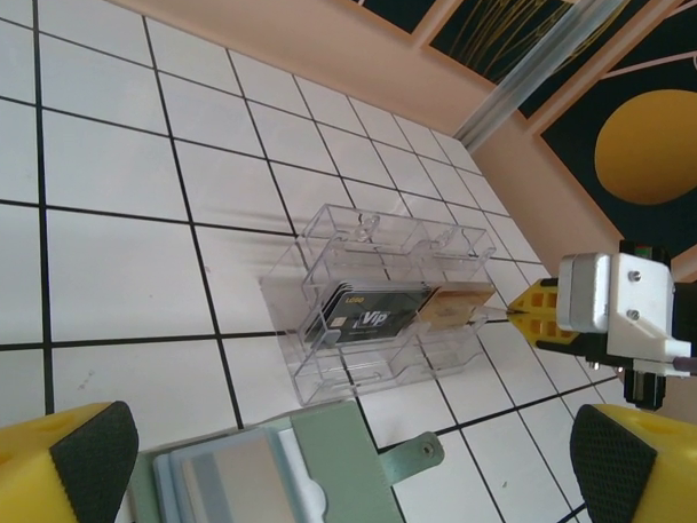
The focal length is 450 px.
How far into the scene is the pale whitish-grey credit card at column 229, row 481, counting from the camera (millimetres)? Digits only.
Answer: 244
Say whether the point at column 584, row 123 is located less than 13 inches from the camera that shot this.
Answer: No
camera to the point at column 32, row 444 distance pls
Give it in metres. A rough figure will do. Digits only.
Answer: 0.07
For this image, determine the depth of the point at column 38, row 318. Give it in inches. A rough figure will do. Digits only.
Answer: 10
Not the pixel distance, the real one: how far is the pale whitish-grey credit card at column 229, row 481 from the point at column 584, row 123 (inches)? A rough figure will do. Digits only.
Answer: 31
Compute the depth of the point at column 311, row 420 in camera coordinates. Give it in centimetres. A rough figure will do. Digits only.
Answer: 30
